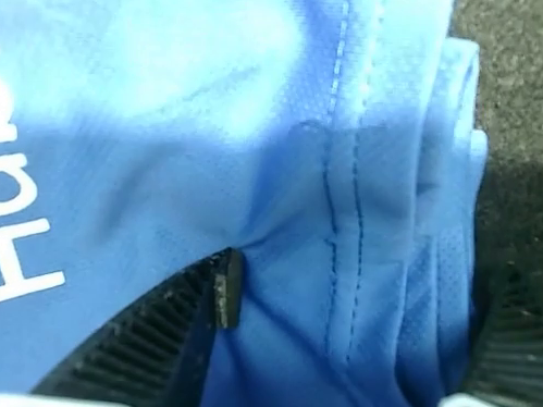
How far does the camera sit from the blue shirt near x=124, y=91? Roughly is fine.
The camera is 0.11 m from the blue shirt near x=124, y=91.
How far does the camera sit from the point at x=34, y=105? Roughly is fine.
The camera is 0.11 m from the point at x=34, y=105.
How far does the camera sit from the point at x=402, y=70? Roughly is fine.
The camera is 0.10 m from the point at x=402, y=70.
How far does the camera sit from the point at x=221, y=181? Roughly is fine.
The camera is 0.11 m from the point at x=221, y=181.
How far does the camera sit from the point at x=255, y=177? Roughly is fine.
The camera is 0.11 m from the point at x=255, y=177.
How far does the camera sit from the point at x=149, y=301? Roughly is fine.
The camera is 0.10 m from the point at x=149, y=301.
